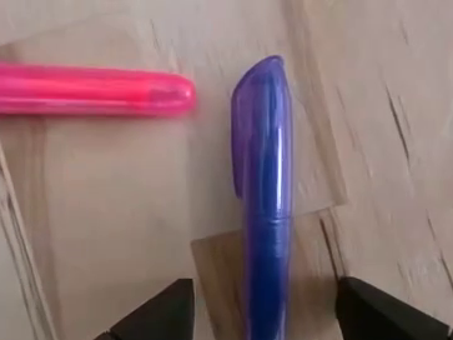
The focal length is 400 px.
(1) Would pulling the purple marker @ <262, 224> toward the pink marker @ <14, 84> mean dragging it to the right in the image?
Solution: No.
(2) Suppose two grippers wait at opposite side edges of the image. Which one, left or right, has the shorter reach to the pink marker @ <14, 84>?
Solution: Left.
